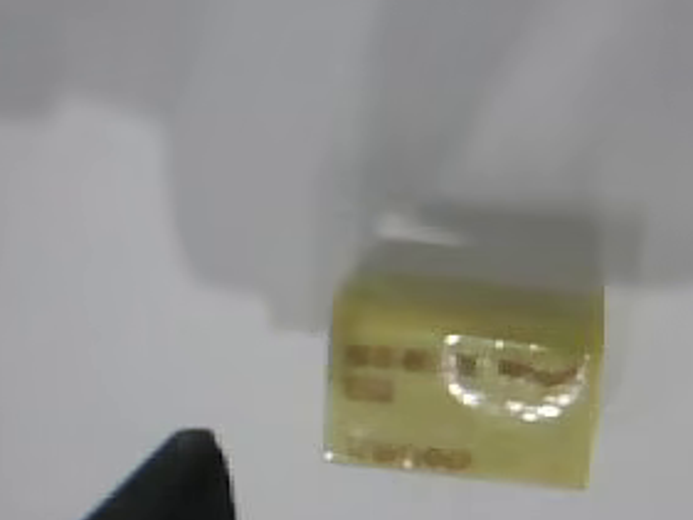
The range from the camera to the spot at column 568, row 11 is 12.9 centimetres.
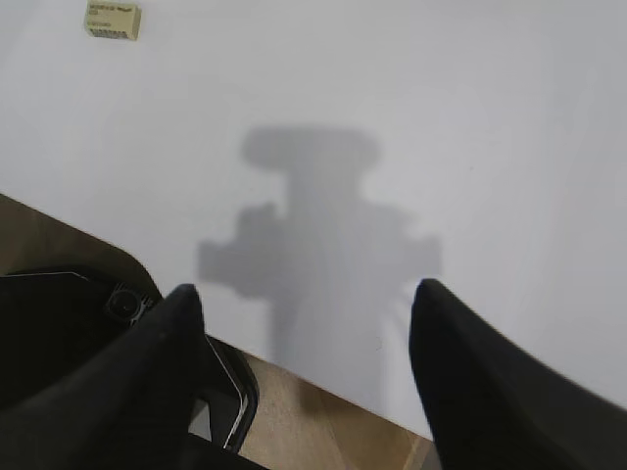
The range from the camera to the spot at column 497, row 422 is 7.3 centimetres.
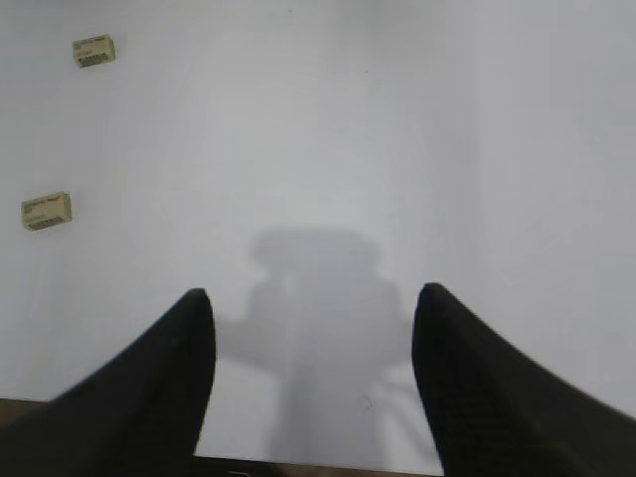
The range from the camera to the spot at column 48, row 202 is 36.4 centimetres.
